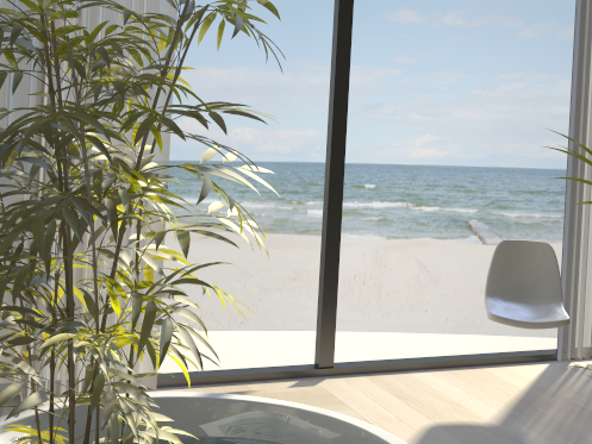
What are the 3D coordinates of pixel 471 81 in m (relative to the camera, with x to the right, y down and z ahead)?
(2.63, -2.10, 15.62)

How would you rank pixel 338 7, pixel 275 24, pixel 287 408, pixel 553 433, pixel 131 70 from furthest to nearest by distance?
pixel 275 24 > pixel 338 7 > pixel 553 433 > pixel 287 408 > pixel 131 70

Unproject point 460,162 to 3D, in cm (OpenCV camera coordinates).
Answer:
(247, -89, 1578)

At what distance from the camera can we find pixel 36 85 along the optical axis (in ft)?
14.2

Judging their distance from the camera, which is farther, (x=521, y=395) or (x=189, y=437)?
(x=521, y=395)

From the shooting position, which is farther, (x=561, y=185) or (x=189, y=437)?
(x=561, y=185)

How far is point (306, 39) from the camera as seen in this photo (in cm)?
1530

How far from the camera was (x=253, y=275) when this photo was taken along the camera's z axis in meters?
15.7

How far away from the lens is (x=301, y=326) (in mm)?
15896

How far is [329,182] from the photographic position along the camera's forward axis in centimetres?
496

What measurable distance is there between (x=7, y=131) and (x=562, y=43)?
14.9 metres

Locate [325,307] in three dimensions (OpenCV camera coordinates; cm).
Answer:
(14, 40, 505)

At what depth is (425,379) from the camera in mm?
5113

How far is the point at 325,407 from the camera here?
4201mm

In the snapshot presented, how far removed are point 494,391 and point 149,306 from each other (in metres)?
3.40

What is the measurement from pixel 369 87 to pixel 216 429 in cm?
1178

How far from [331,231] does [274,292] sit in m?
10.8

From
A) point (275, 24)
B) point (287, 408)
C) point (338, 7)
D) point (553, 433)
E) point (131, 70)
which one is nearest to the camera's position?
point (131, 70)

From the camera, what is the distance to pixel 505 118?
15720 millimetres

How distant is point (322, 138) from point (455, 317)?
338 cm

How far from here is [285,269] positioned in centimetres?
1573

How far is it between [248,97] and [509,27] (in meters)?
4.06

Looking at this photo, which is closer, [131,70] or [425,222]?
[131,70]
